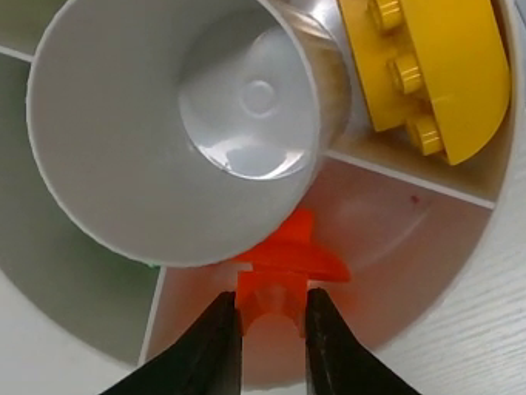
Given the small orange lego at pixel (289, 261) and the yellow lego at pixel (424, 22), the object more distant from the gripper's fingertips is the yellow lego.
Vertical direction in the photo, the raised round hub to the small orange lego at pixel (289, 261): down.
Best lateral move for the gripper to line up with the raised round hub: left.
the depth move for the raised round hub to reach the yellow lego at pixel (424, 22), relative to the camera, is closer
